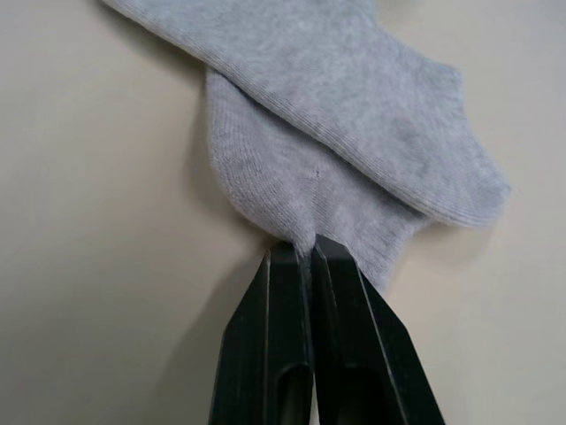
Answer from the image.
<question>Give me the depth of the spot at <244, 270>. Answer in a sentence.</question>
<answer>Its depth is about 3.8 inches.</answer>
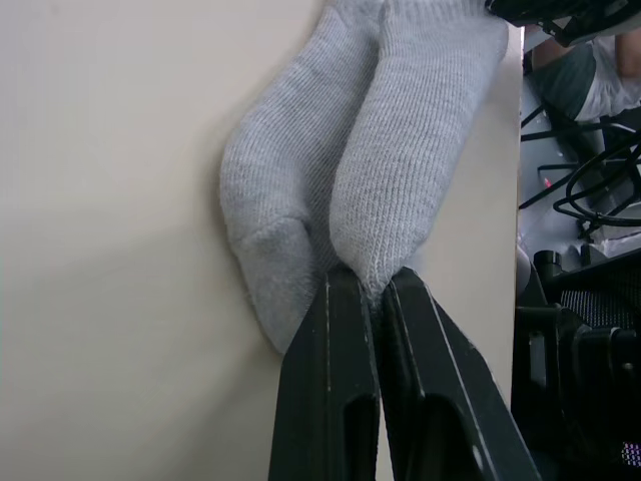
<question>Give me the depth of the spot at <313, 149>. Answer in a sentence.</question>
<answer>Its depth is about 4.3 inches.</answer>
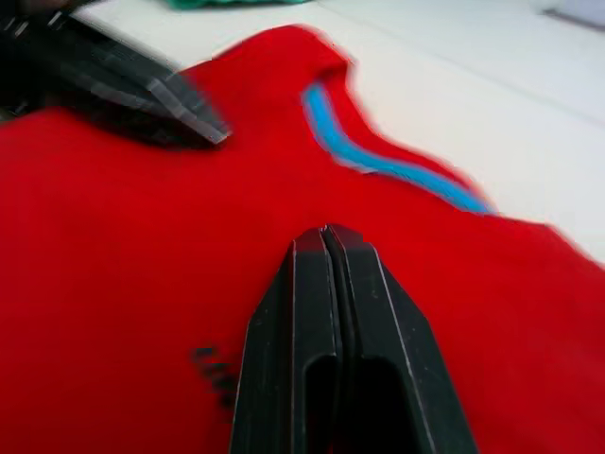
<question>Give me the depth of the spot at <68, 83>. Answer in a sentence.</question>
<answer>Its depth is about 4.5 inches.</answer>
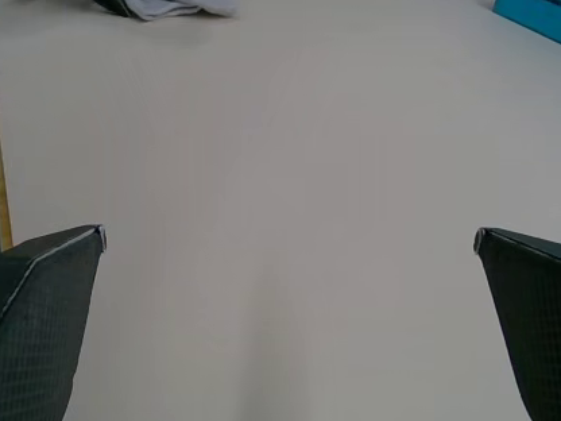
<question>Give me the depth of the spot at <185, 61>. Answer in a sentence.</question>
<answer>Its depth is about 15.1 inches.</answer>
